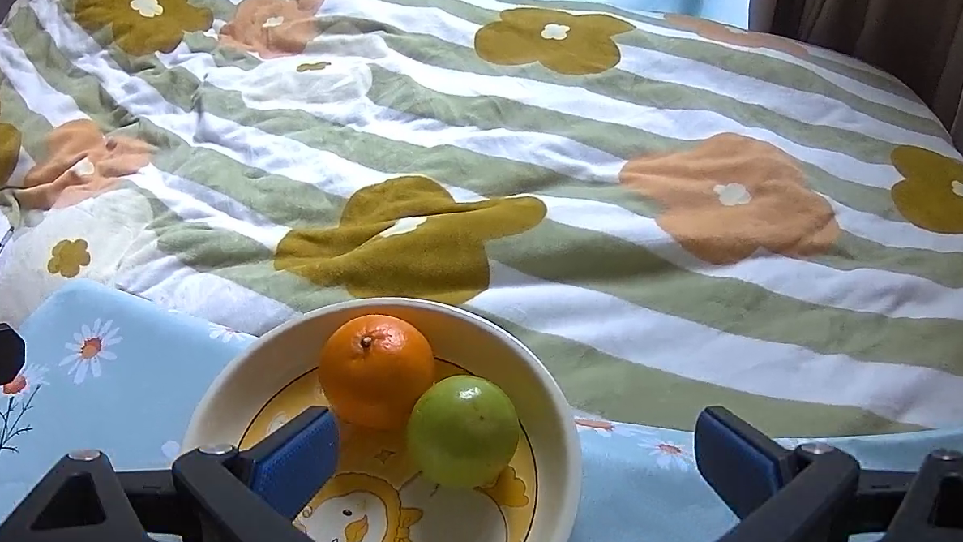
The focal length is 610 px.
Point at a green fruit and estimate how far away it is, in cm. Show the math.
Pixel: (463, 432)
Endpoints: (412, 413), (515, 451)
Size in pixels = √((515 - 412)² + (451 - 413)²) = 110 px
Physical size ≈ 5.1 cm
Distance from the camera = focal length × physical size / size in pixels = 610 × 5.1 / 110 = 28.3 cm
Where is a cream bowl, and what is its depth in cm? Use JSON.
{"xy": [230, 397], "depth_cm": 29.8}
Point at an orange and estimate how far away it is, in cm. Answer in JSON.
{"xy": [375, 371], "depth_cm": 28.6}
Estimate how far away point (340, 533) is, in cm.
27.0
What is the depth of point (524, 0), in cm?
113.8
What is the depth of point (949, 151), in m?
0.846
